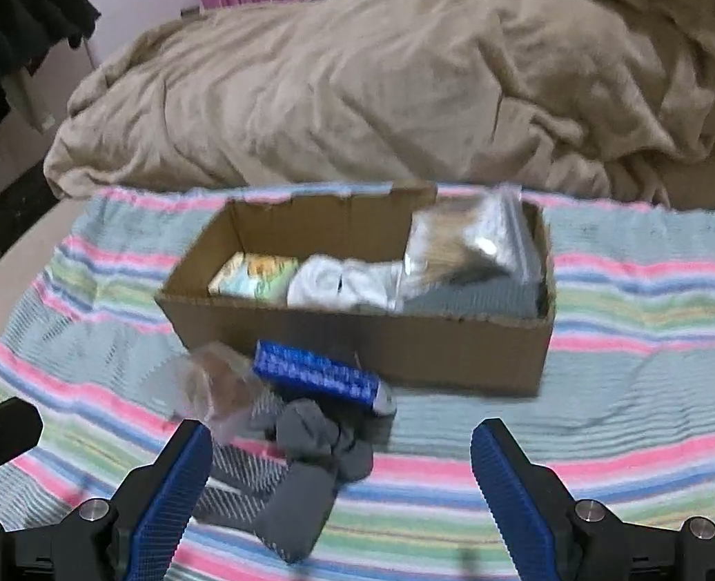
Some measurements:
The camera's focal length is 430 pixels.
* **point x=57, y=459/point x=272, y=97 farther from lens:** point x=272, y=97
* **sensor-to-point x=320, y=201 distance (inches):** 13.1
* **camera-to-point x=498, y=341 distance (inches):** 8.4
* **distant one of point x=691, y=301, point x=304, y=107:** point x=304, y=107
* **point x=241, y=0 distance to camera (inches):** 89.7
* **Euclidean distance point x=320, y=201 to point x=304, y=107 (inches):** 7.1
